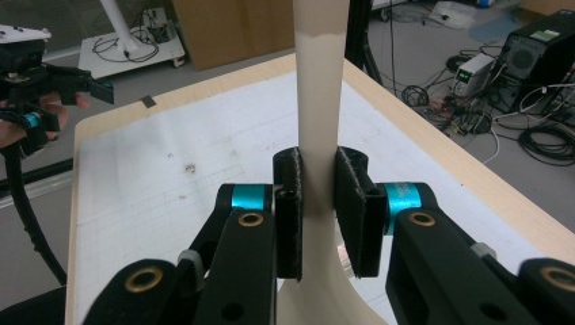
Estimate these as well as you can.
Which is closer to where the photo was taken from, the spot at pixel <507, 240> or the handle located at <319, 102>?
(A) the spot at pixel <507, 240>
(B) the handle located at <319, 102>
B
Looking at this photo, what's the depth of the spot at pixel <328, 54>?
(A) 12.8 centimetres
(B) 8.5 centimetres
B
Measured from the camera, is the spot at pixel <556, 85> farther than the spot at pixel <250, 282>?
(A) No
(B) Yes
B
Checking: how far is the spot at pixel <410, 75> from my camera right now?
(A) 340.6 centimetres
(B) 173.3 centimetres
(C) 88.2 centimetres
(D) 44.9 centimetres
B
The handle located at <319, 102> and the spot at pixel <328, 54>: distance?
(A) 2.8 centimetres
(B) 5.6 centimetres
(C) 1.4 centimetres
C
